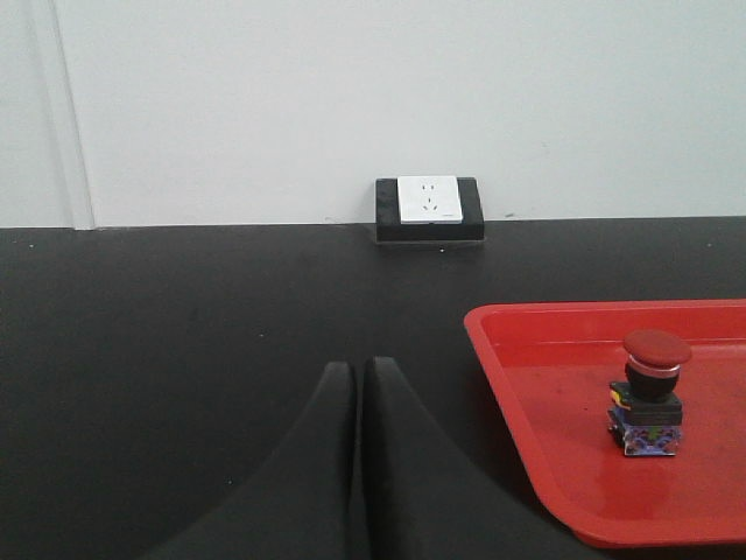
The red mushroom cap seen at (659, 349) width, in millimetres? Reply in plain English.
The physical width of the red mushroom cap seen at (659, 349) comes out to 39 mm.
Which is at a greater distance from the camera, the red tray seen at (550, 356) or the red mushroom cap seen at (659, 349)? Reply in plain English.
Ranking the red tray seen at (550, 356) and the red mushroom cap seen at (659, 349) by depth, the farther comes out as the red tray.
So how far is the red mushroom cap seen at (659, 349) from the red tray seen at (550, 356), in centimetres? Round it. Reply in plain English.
Straight-line distance, the red mushroom cap seen at (659, 349) to the red tray seen at (550, 356): 14 cm.
